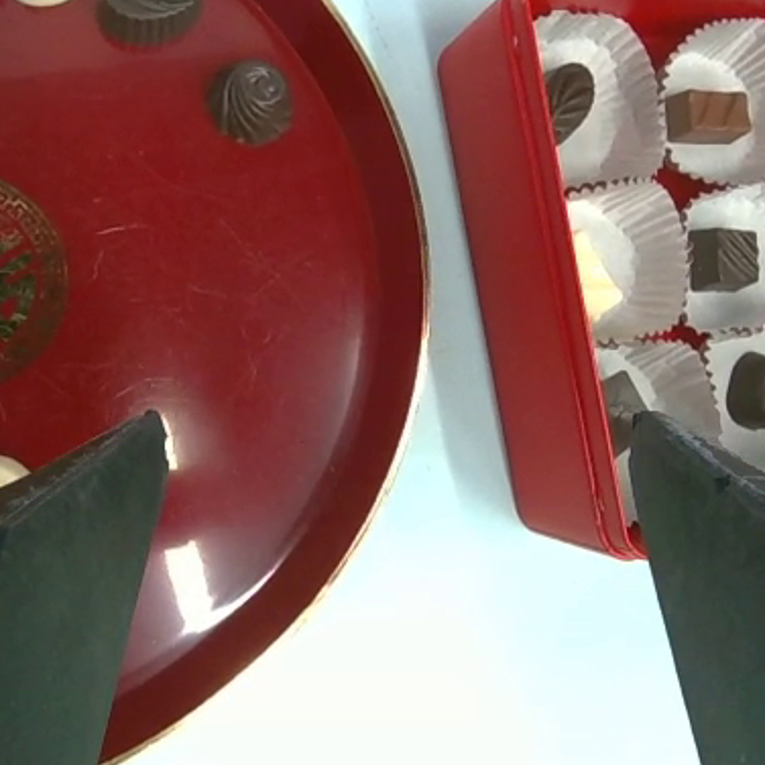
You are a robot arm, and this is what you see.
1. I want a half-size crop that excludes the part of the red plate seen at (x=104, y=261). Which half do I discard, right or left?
left
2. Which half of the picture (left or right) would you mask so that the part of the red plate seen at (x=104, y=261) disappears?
left
